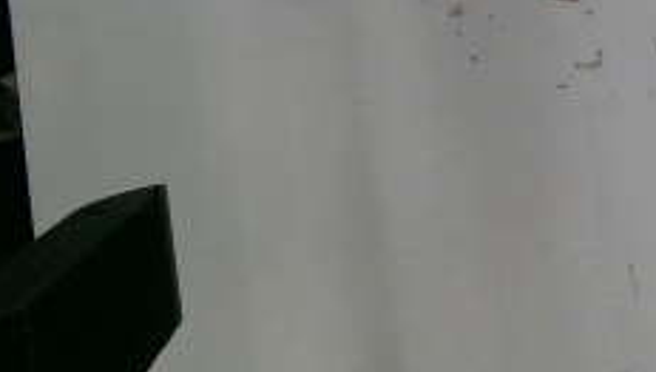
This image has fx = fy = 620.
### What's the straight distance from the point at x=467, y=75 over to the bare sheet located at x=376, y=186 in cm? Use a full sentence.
Taking depth into account, the point at x=467, y=75 and the bare sheet located at x=376, y=186 are 6.3 cm apart.

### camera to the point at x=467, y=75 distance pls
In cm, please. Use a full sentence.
Relative to the camera, the point at x=467, y=75 sits at a depth of 26.4 cm.

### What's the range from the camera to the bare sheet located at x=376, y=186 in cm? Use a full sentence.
Along the camera's viewing axis, the bare sheet located at x=376, y=186 is 25.9 cm out.

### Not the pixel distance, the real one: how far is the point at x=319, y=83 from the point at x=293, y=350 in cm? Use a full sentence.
The vector from the point at x=319, y=83 to the point at x=293, y=350 has a length of 11.0 cm.

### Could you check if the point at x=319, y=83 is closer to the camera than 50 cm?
Yes

